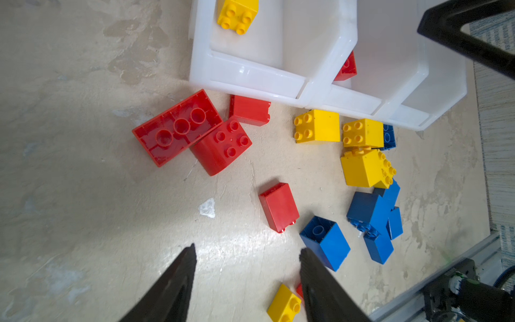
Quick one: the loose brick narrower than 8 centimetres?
Yes.
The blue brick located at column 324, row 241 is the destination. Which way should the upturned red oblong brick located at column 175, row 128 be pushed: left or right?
Right.
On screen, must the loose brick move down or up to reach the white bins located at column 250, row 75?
Up.
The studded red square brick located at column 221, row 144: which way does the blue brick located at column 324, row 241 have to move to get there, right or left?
Left.
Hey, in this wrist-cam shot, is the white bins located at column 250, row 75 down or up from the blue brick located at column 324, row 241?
Up.
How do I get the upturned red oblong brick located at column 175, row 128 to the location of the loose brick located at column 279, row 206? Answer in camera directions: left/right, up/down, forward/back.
Right by 9.0 centimetres; down by 6.9 centimetres; forward by 4.1 centimetres.
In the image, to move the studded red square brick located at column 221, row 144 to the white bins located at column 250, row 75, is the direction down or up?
Up.
